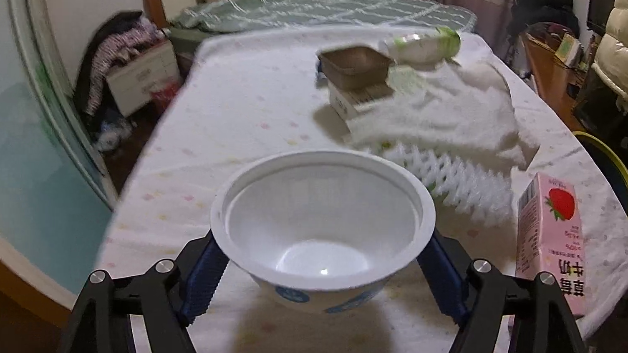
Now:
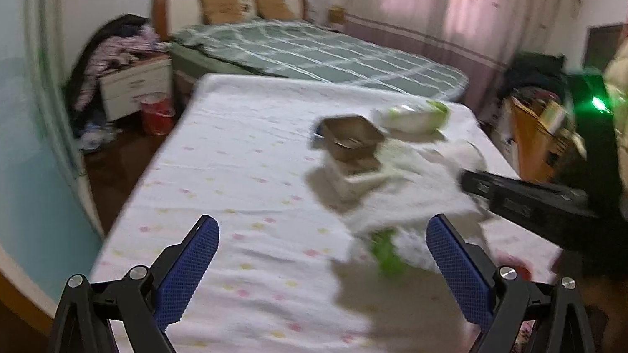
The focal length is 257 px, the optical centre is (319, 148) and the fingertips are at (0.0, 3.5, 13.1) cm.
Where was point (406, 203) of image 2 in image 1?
[423, 123]
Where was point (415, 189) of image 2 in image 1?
[432, 110]
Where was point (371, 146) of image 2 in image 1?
[377, 70]
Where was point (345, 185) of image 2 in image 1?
[355, 114]
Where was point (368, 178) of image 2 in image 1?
[379, 104]
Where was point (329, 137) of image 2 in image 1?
[331, 69]
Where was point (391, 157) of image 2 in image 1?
[403, 83]
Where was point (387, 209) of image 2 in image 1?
[403, 129]
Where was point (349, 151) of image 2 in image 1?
[355, 79]
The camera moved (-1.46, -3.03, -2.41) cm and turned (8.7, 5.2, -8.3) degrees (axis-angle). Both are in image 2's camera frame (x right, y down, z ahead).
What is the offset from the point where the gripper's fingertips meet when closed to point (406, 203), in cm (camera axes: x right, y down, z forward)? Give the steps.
In image 1: (423, 123)
Lens distortion: too large to triangulate
Depth by eye ≈ 20.6 cm
Right of the camera ≈ 7.4 cm
Down from the camera ≈ 4.7 cm
From the fingertips = (right, down, depth) − fingertips = (7.4, 4.7, 20.6) − (0.0, 3.5, 13.1) = (7.4, 1.2, 7.5) cm
Between the fingers? no
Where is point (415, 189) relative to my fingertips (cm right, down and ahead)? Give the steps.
In image 1: (432, 110)
Lens distortion: too large to triangulate
Depth by eye ≈ 21.8 cm
Right of the camera ≈ 8.6 cm
Down from the camera ≈ 3.7 cm
From the fingertips = (right, down, depth) − fingertips = (8.6, 3.7, 21.8) − (0.0, 3.5, 13.1) = (8.6, 0.2, 8.7) cm
Between the fingers? no
